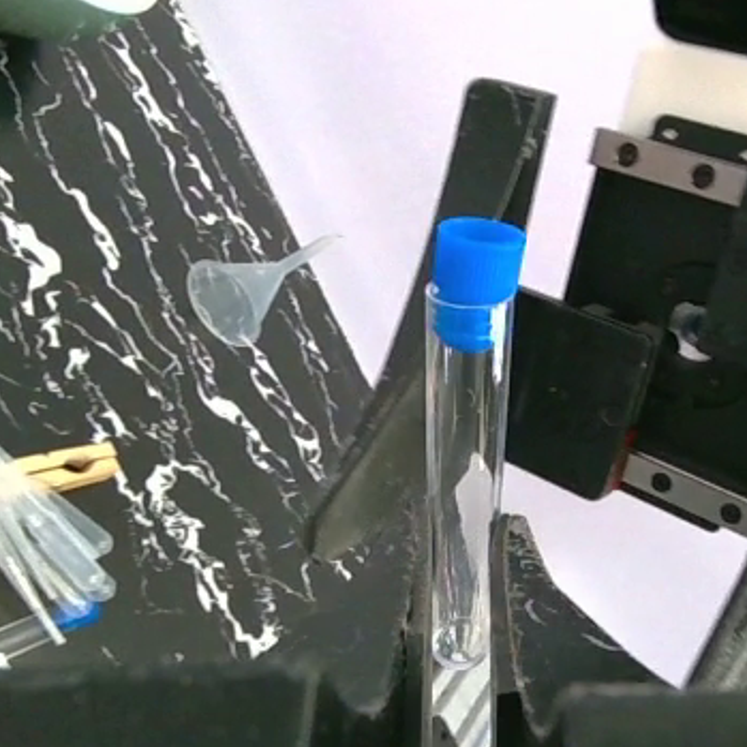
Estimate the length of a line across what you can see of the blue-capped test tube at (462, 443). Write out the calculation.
Actual size ≈ 1.2 cm
Endpoints: (427, 440), (504, 447)
Size in pixels = √((504 - 427)² + (447 - 440)²) = 77 px
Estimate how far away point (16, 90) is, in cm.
47.4
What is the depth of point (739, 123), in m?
0.20
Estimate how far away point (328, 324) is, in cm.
66.8
